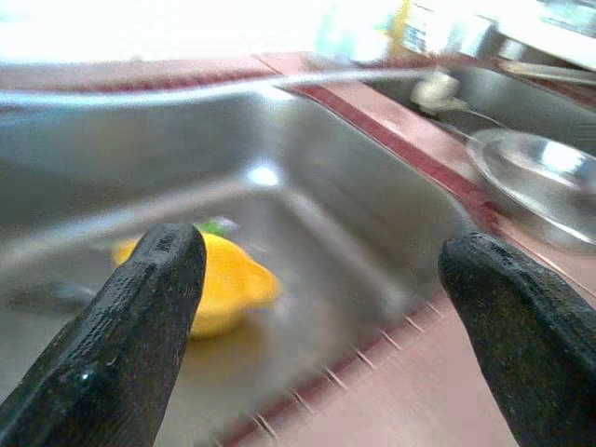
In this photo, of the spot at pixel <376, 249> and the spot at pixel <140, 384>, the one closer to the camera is the spot at pixel <140, 384>.
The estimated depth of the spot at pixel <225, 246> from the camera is 37.9 centimeters.
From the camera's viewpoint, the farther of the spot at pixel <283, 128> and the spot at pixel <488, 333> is the spot at pixel <283, 128>.
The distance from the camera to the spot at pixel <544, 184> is 36.5 centimeters.
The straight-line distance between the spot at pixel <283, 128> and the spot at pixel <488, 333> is 41.2 centimeters.
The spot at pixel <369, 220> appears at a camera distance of 42.8 centimeters.
